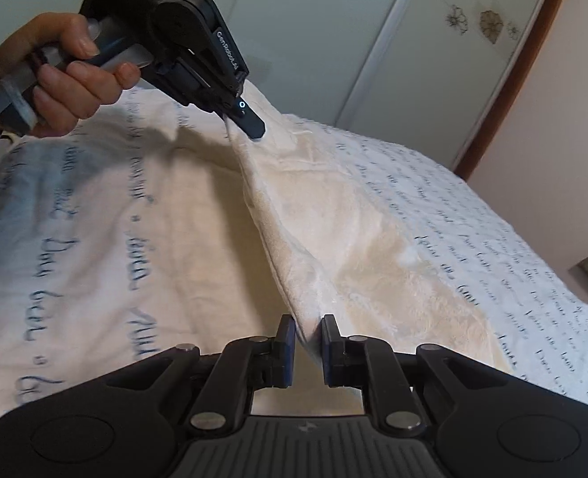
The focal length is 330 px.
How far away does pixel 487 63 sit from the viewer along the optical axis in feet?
3.70

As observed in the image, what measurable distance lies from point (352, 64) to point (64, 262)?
3.196 feet

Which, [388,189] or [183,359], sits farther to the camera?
[388,189]

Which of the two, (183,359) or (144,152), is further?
(144,152)

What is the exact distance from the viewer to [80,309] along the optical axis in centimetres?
16.4

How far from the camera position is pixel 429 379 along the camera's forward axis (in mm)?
72

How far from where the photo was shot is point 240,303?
22.4 centimetres

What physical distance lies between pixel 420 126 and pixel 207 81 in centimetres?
122.4

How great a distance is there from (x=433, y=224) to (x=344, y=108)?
0.68 m

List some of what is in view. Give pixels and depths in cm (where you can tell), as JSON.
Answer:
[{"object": "cream fleece pants", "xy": [355, 232]}, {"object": "sliding wardrobe door", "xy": [422, 45], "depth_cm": 96.8}]

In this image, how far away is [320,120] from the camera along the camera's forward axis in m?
1.01

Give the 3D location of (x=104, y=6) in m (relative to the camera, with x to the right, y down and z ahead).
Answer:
(-0.144, -0.174, 0.173)

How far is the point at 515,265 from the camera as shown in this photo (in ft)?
1.65

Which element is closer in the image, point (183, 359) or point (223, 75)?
point (183, 359)

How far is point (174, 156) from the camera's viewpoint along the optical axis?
0.33 meters

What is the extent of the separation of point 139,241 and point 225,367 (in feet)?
0.59

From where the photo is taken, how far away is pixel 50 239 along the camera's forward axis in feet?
0.62

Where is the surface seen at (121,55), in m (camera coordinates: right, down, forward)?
(-0.132, -0.140, 0.201)
